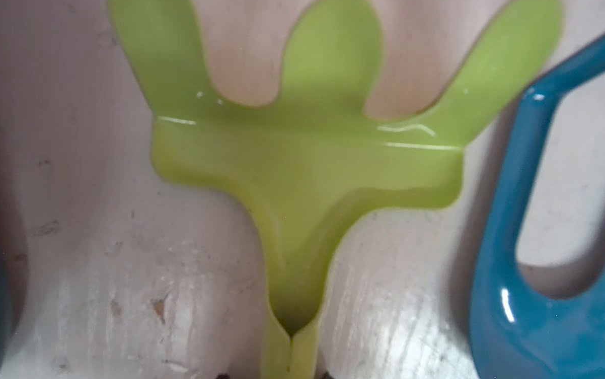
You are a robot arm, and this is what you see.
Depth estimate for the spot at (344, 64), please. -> 0.079 meters
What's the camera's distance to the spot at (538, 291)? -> 0.094 meters
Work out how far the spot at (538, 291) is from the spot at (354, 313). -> 0.047 meters
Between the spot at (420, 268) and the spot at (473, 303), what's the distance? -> 0.014 meters
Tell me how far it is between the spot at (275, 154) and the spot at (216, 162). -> 0.014 meters
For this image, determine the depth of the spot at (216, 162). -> 0.081 meters
